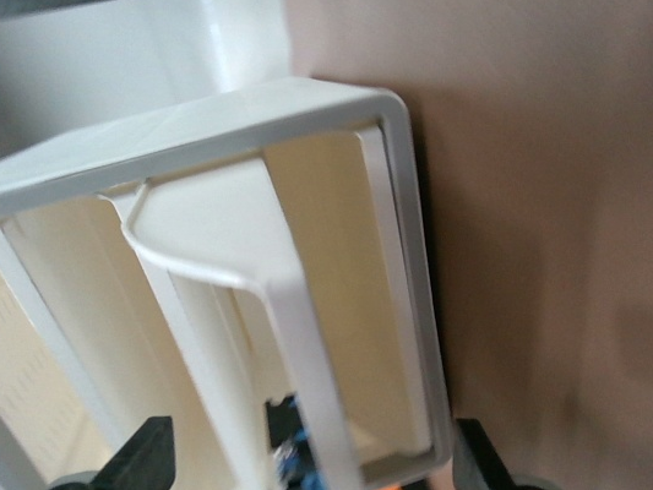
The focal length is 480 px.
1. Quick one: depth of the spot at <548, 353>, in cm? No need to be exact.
The depth is 18 cm.
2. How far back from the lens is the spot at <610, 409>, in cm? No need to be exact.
15 cm.
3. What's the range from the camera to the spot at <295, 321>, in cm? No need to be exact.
About 15 cm.
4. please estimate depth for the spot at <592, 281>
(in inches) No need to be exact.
Approximately 6 in.
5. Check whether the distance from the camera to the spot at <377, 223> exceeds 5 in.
yes
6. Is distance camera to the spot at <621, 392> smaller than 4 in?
no
